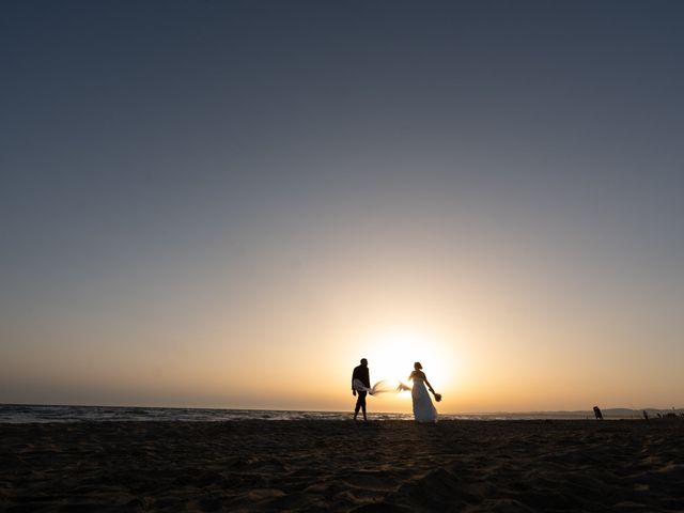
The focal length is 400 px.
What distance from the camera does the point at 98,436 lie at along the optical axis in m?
8.89

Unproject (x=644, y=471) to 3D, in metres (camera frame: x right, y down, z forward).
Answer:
(3.29, 2.34, 4.38)

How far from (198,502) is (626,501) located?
368 centimetres

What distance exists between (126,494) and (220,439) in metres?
5.33

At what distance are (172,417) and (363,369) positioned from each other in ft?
48.2

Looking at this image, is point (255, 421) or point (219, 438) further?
point (255, 421)

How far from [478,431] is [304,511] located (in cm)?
993

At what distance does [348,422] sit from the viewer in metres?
15.8

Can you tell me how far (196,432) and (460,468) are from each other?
8120 millimetres

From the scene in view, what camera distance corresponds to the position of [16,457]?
6.02 m

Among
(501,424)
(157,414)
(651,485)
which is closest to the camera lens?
(651,485)

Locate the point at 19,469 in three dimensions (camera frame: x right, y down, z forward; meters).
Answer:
(-4.17, 2.76, 5.23)

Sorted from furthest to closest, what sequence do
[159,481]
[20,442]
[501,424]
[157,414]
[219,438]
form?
[157,414] > [501,424] > [219,438] > [20,442] > [159,481]

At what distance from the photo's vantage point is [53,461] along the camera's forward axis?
19.4ft

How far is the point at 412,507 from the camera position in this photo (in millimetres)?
3260

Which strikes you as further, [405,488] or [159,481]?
[159,481]

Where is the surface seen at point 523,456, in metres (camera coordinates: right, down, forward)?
(2.49, 2.76, 5.56)

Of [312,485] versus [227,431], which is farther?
[227,431]

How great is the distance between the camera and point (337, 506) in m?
3.35

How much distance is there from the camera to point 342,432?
11.1m

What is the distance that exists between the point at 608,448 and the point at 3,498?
24.8 feet

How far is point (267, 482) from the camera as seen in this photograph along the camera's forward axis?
4316 millimetres

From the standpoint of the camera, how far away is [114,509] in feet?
11.5
